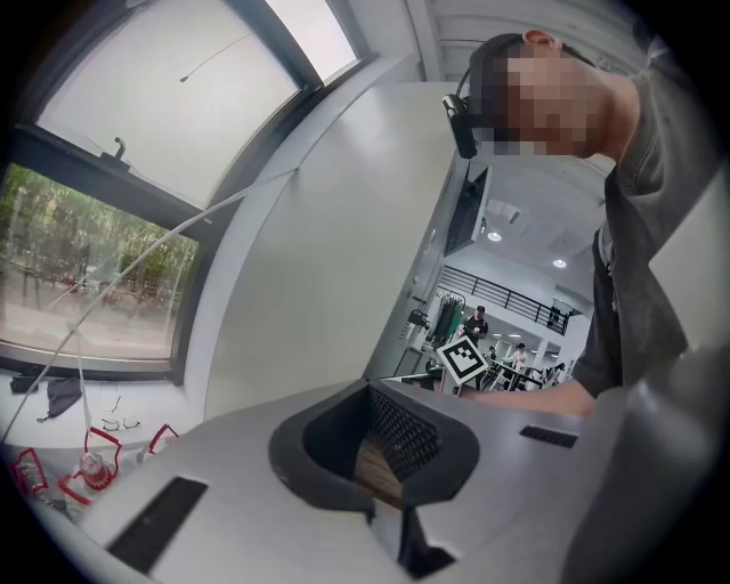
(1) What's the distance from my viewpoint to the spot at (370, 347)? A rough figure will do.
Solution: 25 cm
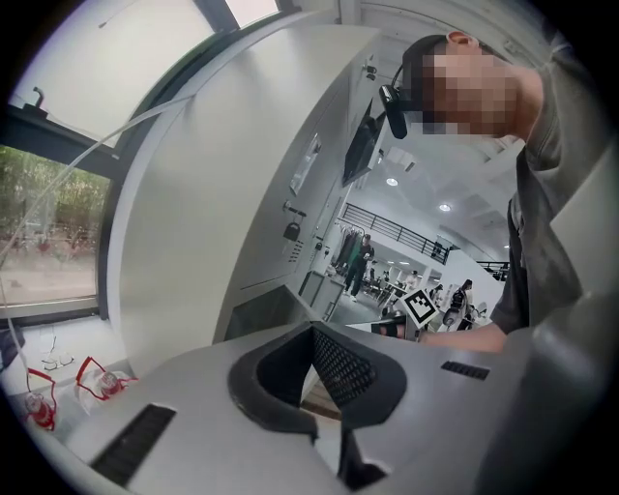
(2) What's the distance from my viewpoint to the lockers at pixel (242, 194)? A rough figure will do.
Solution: 16 cm
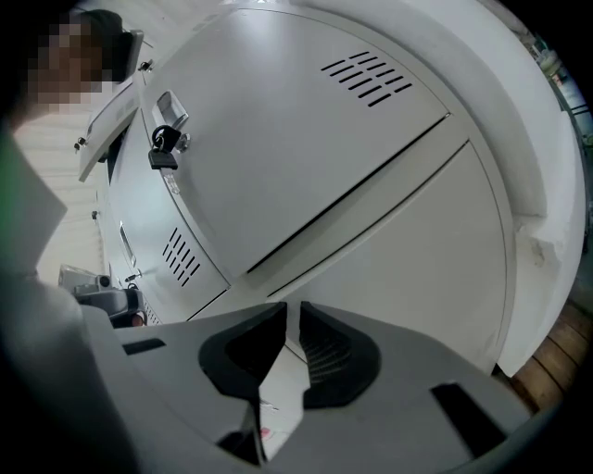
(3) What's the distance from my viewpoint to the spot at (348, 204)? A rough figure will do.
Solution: 10 cm
